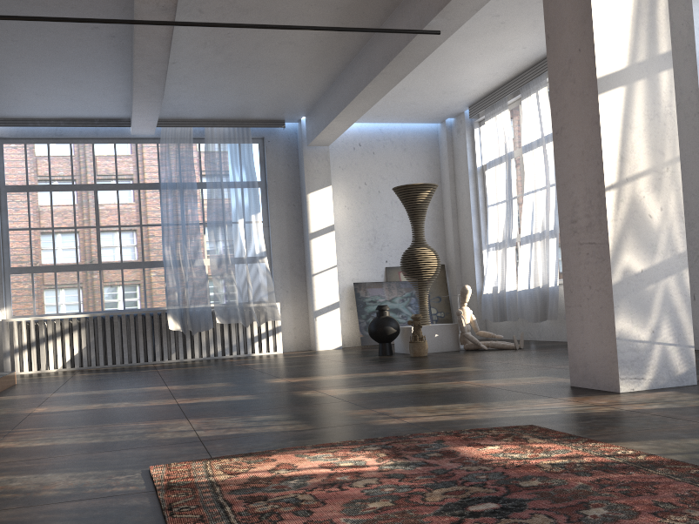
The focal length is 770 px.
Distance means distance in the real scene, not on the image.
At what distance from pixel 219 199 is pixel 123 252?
1.80 meters

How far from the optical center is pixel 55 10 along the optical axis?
8157 millimetres

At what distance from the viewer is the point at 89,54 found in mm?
9522

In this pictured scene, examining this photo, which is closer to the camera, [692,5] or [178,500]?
[178,500]

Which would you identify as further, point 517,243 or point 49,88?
point 517,243

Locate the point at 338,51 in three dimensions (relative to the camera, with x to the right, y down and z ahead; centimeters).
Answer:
(-15, -270, 1002)

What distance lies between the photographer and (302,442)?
375 centimetres

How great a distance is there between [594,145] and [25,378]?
864 cm

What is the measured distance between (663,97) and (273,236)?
897 cm

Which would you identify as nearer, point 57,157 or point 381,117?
point 57,157

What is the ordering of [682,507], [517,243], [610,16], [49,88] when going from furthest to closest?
[517,243]
[49,88]
[610,16]
[682,507]

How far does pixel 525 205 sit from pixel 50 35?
6808mm

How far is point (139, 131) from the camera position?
40.9ft

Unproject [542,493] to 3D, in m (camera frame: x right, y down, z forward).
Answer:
(0.61, 0.73, 2.41)

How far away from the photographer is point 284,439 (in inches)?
153

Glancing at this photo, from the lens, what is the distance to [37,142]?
12.4 meters

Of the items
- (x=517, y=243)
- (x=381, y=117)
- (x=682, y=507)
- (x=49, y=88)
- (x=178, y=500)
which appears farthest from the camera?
(x=381, y=117)

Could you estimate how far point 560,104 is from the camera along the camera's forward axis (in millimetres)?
5406

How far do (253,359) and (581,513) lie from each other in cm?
986

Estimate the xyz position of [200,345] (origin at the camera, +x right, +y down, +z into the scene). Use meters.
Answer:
(-2.44, 1.36, 12.59)

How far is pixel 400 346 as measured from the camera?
10.7 metres

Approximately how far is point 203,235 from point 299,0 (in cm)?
561

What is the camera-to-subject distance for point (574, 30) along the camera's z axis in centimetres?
520
